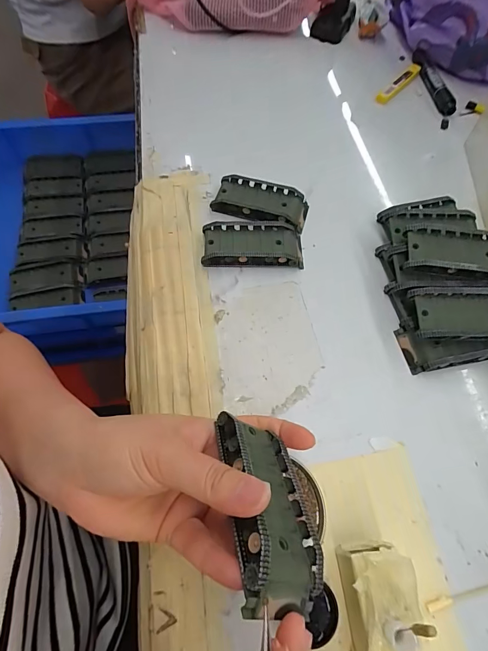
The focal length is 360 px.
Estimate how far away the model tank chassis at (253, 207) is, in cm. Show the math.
Edges: (217, 191), (307, 214)
Physical size across the line of sight ≈ 9.8 cm
Apparent size = √((307 − 217)² + (214 − 191)²) = 93 px
Distance from the camera = focal length × physical size / apparent size = 360 × 9.8 / 93 = 37.9 cm
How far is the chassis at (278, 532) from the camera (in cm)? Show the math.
Edges: (252, 425), (281, 620)
Physical size across the line of sight ≈ 10.5 cm
Apparent size = √((281 − 252)² + (620 − 425)²) = 197 px
Distance from the camera = focal length × physical size / apparent size = 360 × 10.5 / 197 = 19.2 cm
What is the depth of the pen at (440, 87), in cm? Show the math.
Edges: (424, 64), (452, 115)
Physical size across the line of sight ≈ 8.1 cm
Apparent size = √((452 − 424)² + (115 − 64)²) = 58 px
Distance from the camera = focal length × physical size / apparent size = 360 × 8.1 / 58 = 50.3 cm
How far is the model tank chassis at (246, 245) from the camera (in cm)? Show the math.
Edges: (203, 243), (301, 246)
Physical size across the line of sight ≈ 9.6 cm
Apparent size = √((301 − 203)² + (246 − 243)²) = 98 px
Distance from the camera = focal length × physical size / apparent size = 360 × 9.6 / 98 = 35.3 cm
